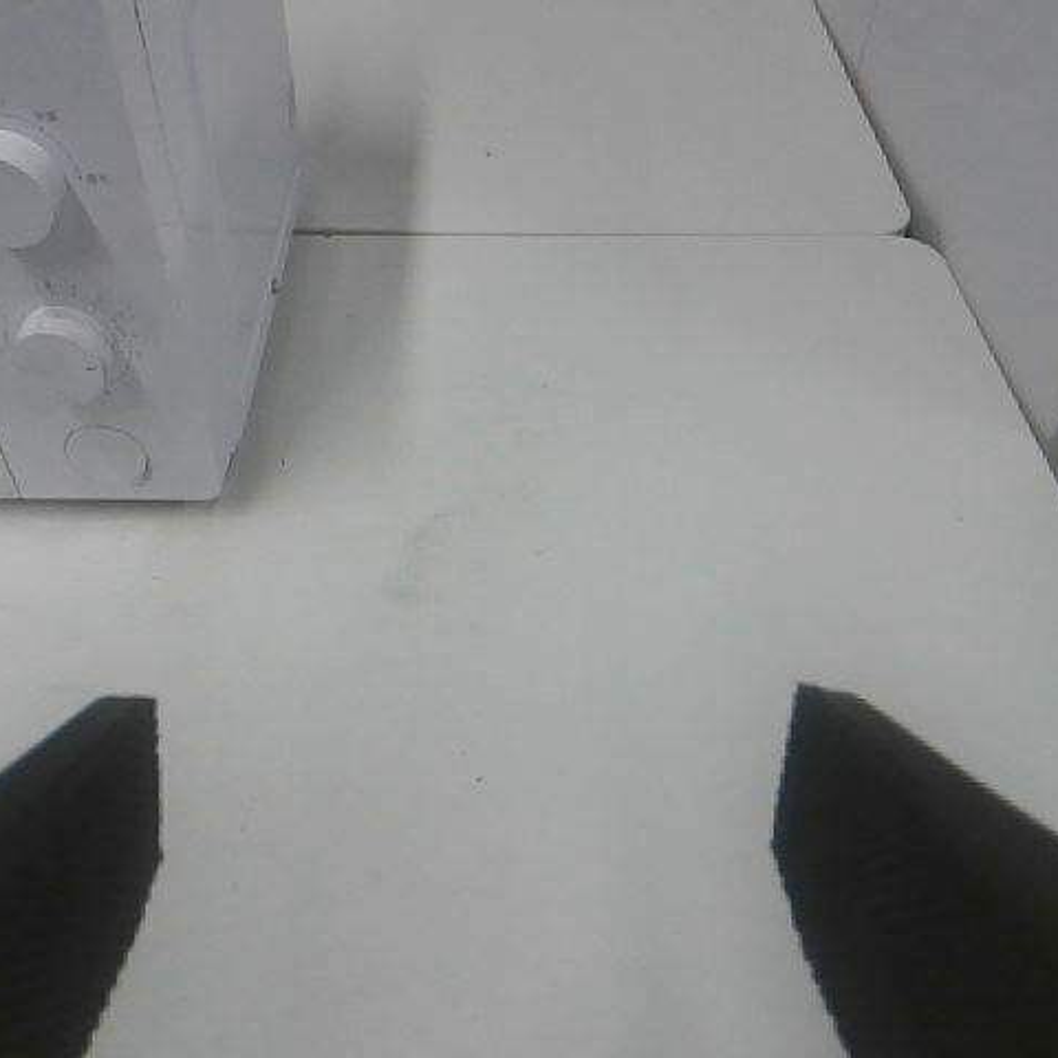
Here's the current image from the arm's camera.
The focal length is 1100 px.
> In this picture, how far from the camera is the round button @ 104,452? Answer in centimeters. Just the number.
48.4
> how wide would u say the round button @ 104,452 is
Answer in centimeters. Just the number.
3.5
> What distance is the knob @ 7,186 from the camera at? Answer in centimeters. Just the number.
37.5
